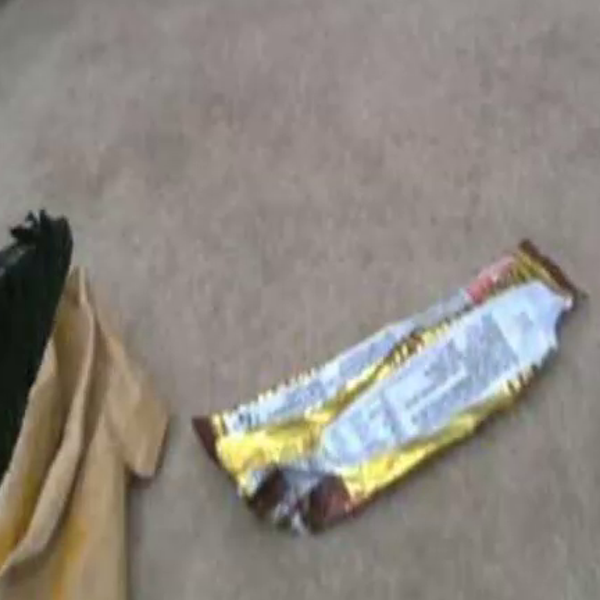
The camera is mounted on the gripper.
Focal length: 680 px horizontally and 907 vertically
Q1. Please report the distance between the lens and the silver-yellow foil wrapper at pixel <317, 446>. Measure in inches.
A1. 13.3 inches

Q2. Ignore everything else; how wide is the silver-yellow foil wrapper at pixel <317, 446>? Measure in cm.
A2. 6.7 centimetres

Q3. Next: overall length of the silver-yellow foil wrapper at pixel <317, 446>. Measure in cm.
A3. 19.7 centimetres

